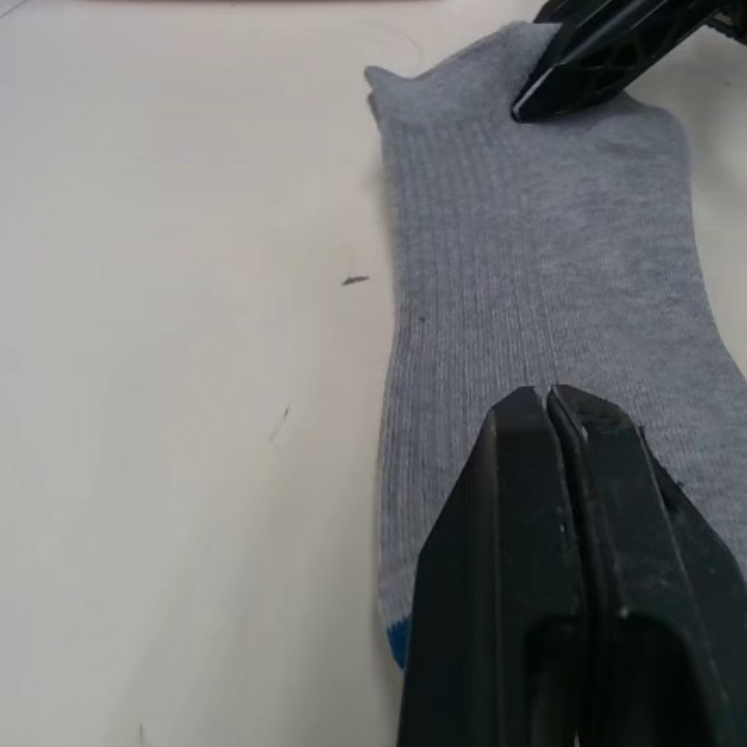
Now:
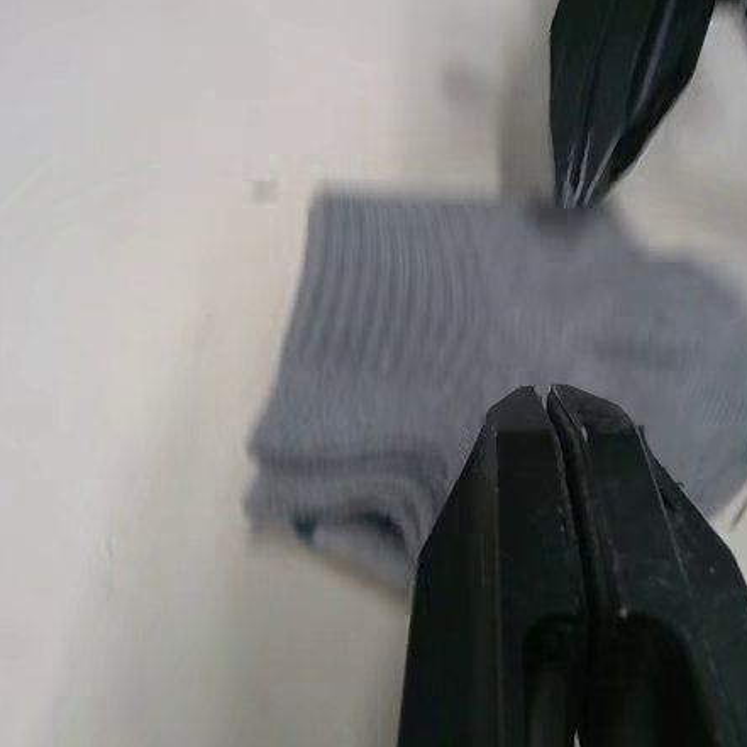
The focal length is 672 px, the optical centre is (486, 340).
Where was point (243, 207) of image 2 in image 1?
[336, 289]
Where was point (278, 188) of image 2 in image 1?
[374, 271]
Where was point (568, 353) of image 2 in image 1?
hidden
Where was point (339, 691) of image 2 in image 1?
out of view
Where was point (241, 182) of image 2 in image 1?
[337, 262]
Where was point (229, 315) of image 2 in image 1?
[309, 407]
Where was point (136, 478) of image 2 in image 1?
[191, 584]
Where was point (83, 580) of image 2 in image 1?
[121, 698]
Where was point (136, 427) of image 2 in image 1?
[199, 525]
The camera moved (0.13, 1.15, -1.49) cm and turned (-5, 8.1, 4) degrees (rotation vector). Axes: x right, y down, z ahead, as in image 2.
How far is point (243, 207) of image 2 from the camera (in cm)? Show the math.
Match in image 1: (336, 289)
Lens distortion: small
Without the rotation = (336, 289) rotated by (5, -8.1, -4) degrees = (225, 241)
Disparity in y = 241 - 207 = 34 px
Pixels from centre = 241 - 340 = -99 px
Depth = (focal length * move down - pixels from centre * move ahead) / disparity = (672 * 1.15 - (-99) * (-1.49)) / 34 = (772.8 - 147.51) / 34 = 625.29 / 34 = 18.4 cm
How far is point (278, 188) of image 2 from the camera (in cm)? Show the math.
Match in image 1: (374, 271)
Lens distortion: small
Without the rotation = (374, 271) rotated by (5, -8.1, -4) degrees = (264, 219)
Disparity in y = 219 - 188 = 31 px
Pixels from centre = 219 - 340 = -121 px
Depth = (focal length * move down - pixels from centre * move ahead) / disparity = (672 * 1.15 - (-121) * (-1.49)) / 31 = (772.8 - 180.29) / 31 = 592.51 / 31 = 19.1 cm
